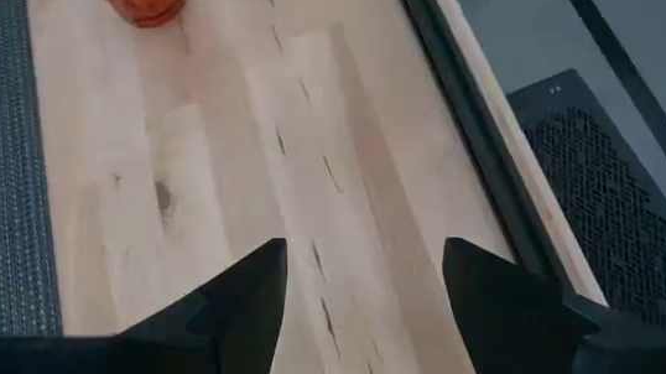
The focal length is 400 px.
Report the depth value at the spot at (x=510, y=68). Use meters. 1.443 m
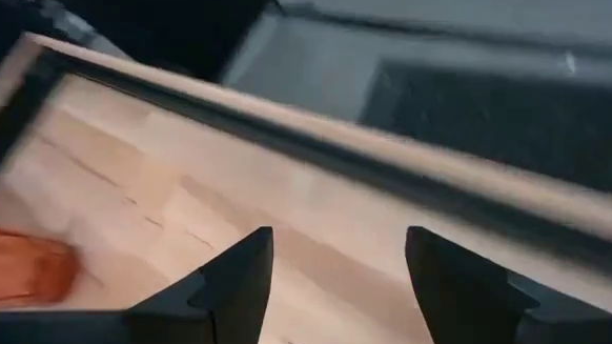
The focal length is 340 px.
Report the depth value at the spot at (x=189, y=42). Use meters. 1.755 m
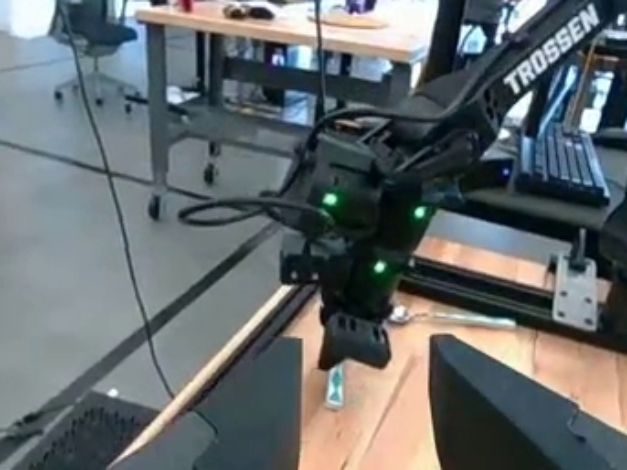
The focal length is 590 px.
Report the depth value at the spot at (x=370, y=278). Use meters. 0.525 m
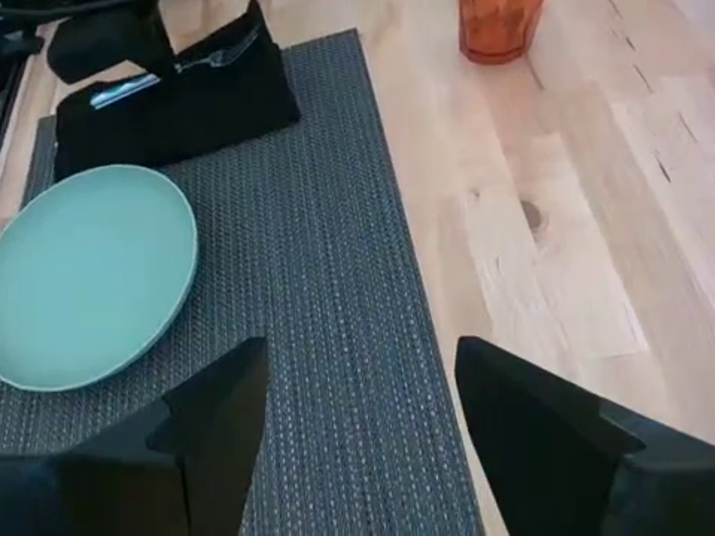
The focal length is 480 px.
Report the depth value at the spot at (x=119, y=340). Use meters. 0.357 m
